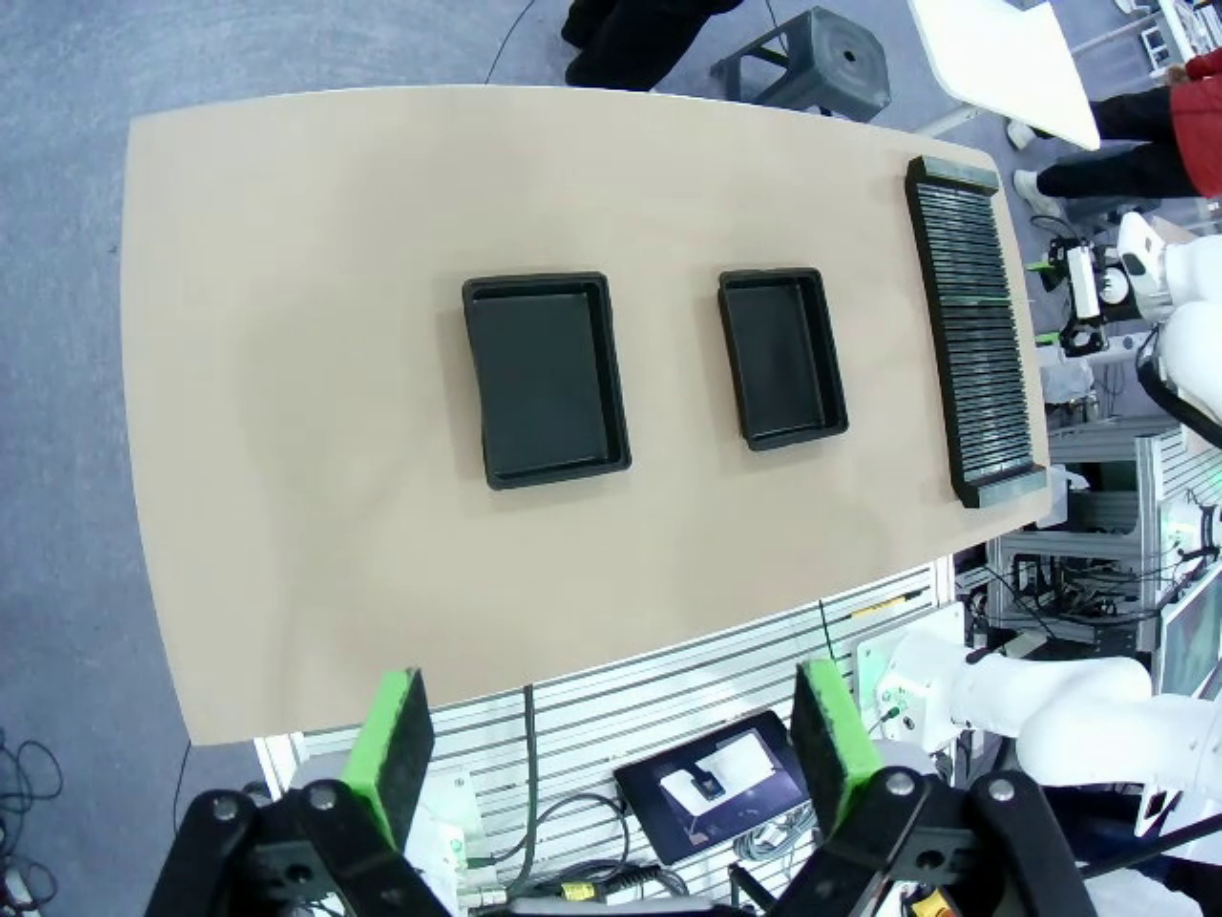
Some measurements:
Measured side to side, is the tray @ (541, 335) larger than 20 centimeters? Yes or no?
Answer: No
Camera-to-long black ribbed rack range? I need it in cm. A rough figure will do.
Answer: The long black ribbed rack sits about 86 centimeters away.
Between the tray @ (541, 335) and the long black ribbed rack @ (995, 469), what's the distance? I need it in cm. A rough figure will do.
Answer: Somewhere around 66 centimeters.
